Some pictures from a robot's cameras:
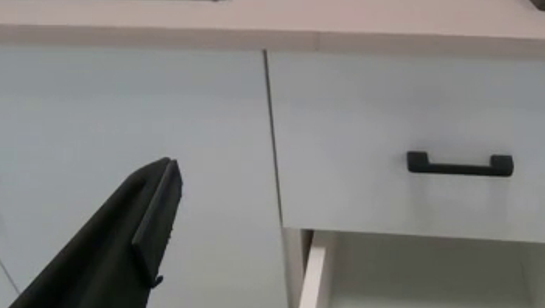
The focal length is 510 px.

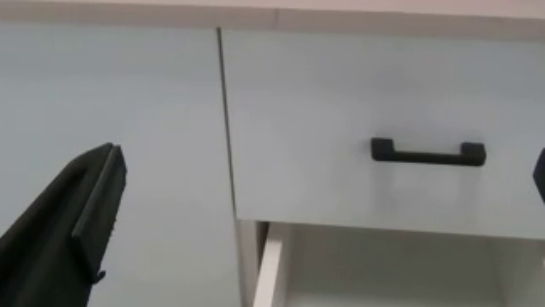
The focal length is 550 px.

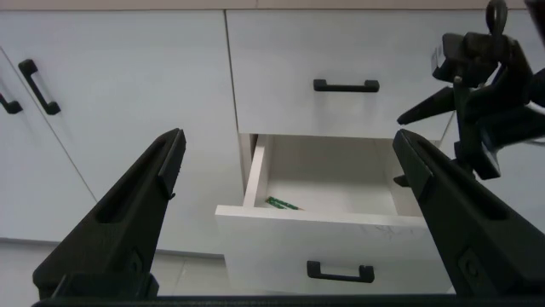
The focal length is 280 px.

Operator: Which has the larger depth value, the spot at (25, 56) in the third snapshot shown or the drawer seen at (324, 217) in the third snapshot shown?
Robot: The spot at (25, 56) in the third snapshot shown
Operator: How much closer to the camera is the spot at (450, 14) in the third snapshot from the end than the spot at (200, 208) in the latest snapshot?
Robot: 21.4 cm
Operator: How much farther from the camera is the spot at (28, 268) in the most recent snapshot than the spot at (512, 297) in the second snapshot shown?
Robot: 21.3 cm
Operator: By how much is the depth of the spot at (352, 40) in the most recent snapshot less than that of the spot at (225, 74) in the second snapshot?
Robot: 8.0 cm
